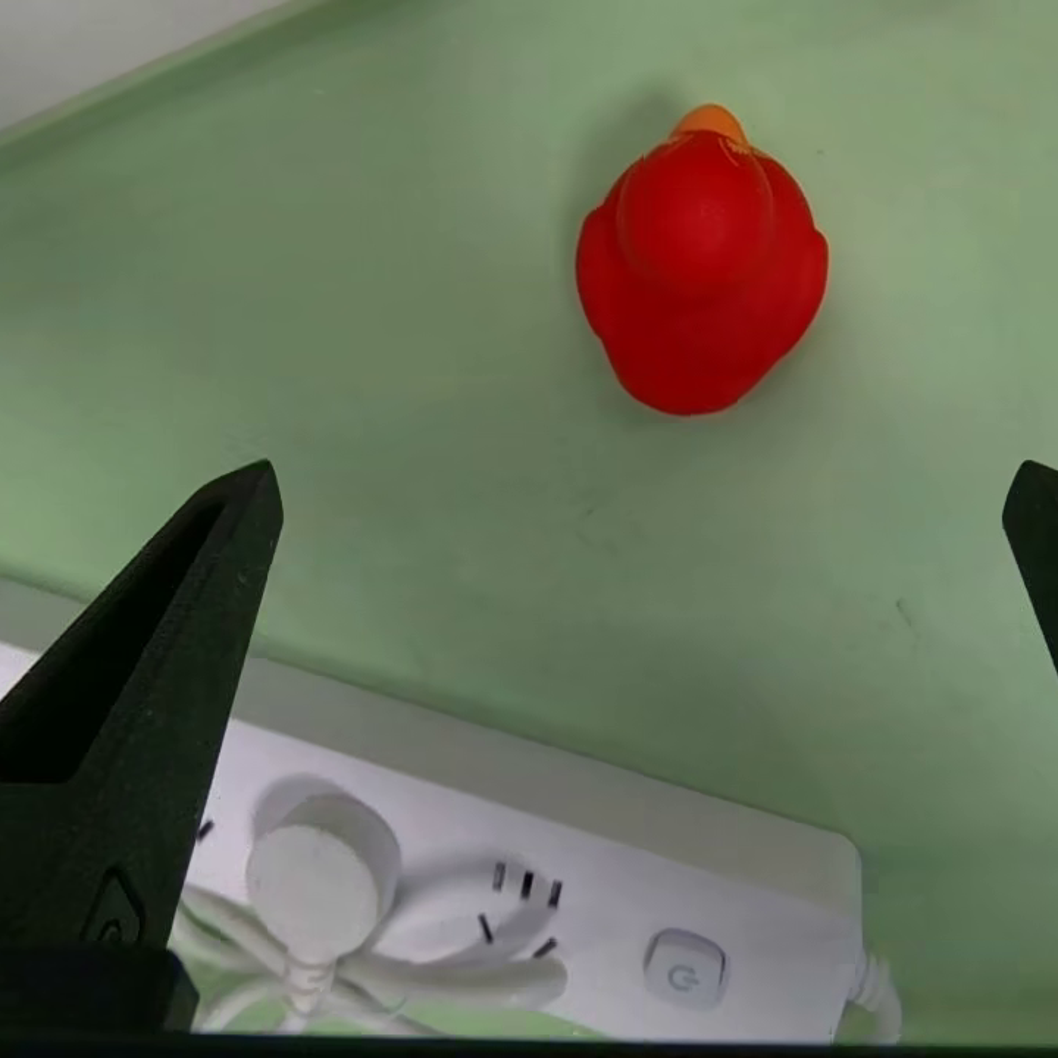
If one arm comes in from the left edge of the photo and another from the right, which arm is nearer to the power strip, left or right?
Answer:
right
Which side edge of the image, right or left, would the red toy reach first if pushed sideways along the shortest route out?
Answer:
right
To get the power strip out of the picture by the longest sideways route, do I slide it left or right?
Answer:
left
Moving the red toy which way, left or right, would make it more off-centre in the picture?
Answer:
right
